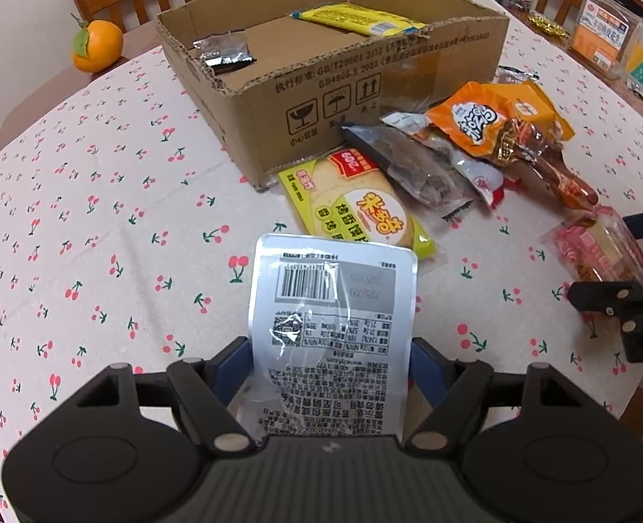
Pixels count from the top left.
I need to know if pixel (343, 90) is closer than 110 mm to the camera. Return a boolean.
False
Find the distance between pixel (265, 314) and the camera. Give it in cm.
14.6 cm
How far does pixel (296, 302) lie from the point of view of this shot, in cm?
14.7 cm
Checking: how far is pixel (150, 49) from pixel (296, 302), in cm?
44.0 cm
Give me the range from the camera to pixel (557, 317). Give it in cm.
16.0 cm
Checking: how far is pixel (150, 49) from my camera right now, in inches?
14.0 in
